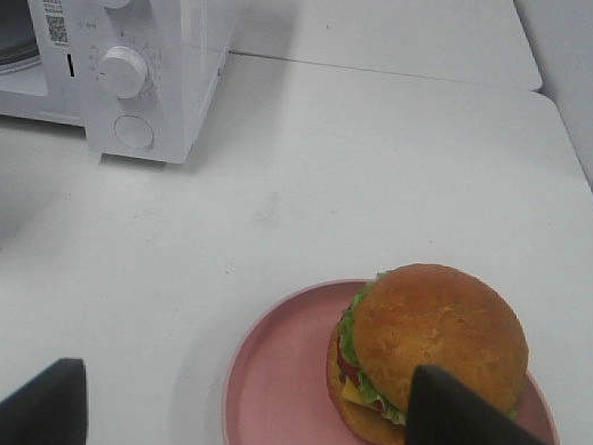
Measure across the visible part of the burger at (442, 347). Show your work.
Actual size ≈ 11.8 cm
Endpoints: (328, 385), (520, 322)
Apparent size = √((520 - 328)² + (385 - 322)²) = 202 px
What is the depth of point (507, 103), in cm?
64.5
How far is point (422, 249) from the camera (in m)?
0.487
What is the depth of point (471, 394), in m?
0.105
